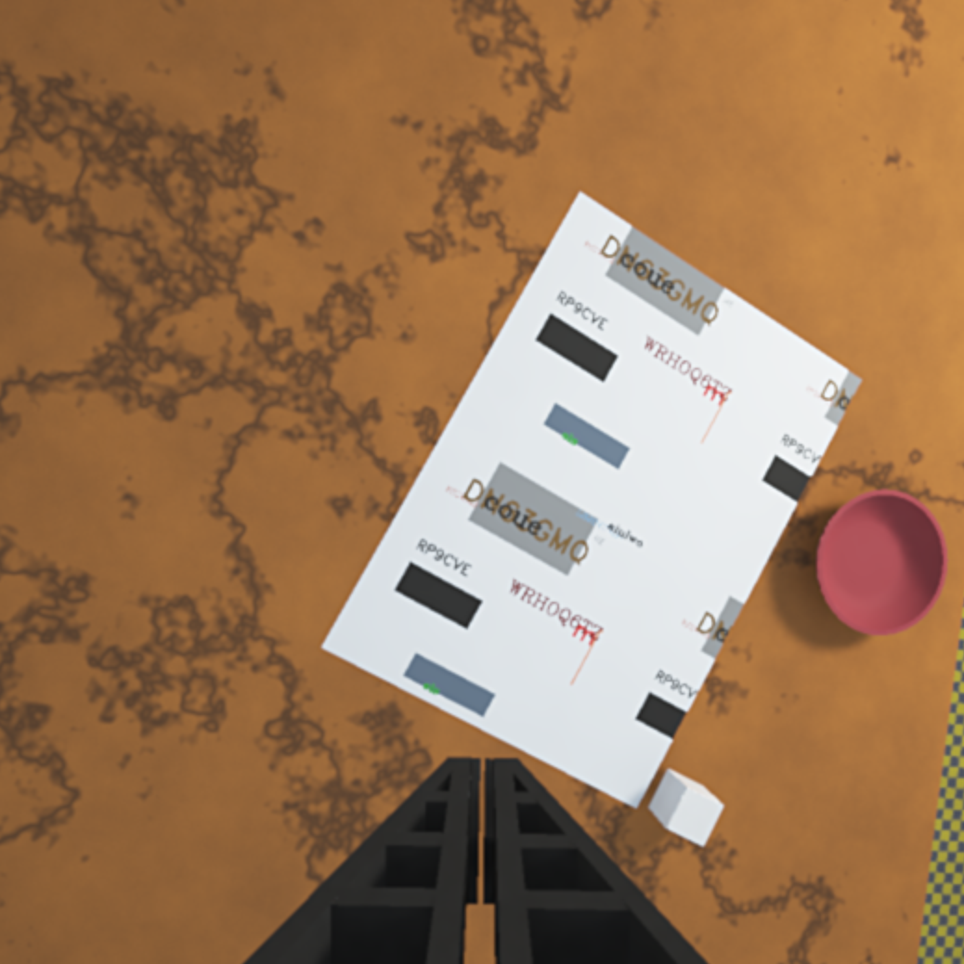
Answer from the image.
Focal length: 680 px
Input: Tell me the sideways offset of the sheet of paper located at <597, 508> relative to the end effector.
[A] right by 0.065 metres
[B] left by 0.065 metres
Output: A
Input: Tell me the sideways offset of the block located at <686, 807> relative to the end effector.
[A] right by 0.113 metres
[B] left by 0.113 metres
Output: A
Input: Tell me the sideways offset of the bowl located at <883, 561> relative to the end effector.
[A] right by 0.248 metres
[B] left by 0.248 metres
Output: A
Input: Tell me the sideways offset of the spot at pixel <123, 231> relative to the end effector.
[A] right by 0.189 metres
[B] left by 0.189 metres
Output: B
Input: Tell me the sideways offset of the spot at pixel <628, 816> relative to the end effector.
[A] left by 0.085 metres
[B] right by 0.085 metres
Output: B
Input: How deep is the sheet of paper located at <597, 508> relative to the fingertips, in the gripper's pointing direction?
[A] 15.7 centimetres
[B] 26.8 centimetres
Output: B
